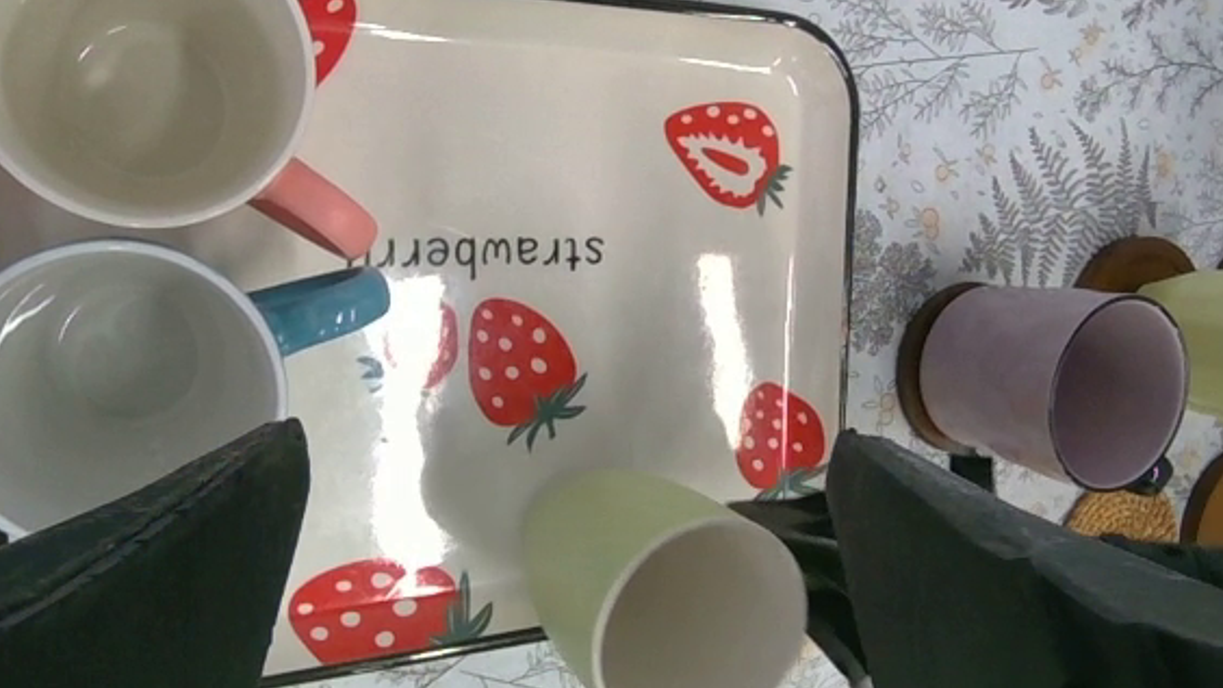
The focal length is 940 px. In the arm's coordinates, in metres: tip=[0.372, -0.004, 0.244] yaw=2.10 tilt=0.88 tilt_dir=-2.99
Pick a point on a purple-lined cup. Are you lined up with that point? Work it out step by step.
Purple-lined cup: at (1052, 361)
Spot straight below the gripper: (329, 345)
Error right in the image: about 0.288 m
Error up in the image: about -0.009 m
Image right, in the arm's axes = (cos(yaw), sin(yaw)) = (cos(2.10), sin(2.10)) = (-0.505, 0.863)
Image up, in the arm's axes = (-sin(yaw), cos(yaw)) = (-0.863, -0.505)
Move = error right * image right + error up * image up = 0.288 * (-0.505, 0.863) + (-0.009) * (-0.863, -0.505) = (-0.138, 0.253) m
Target = tip + move = (0.372, -0.004) + (-0.138, 0.253) = (0.234, 0.249) m
Length of the move = sqrt((-0.138)^2 + 0.253^2) = 0.288 m
Lined up (within 0.02 m)? 0.288 >= 0.02, so no
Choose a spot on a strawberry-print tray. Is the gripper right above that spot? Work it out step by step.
Strawberry-print tray: at (586, 142)
Spot straight below the gripper: (329, 345)
Error right in the image: about 0.106 m
Error up in the image: about 0.083 m
Image right, in the arm's axes = (cos(yaw), sin(yaw)) = (cos(2.10), sin(2.10)) = (-0.505, 0.863)
Image up, in the arm's axes = (-sin(yaw), cos(yaw)) = (-0.863, -0.505)
Move = error right * image right + error up * image up = 0.106 * (-0.505, 0.863) + 0.083 * (-0.863, -0.505) = (-0.125, 0.050) m
Target = tip + move = (0.372, -0.004) + (-0.125, 0.050) = (0.247, 0.046) m
Length of the move = sqrt((-0.125)^2 + 0.050^2) = 0.135 m
Lined up (within 0.02 m)? 0.135 >= 0.02, so no
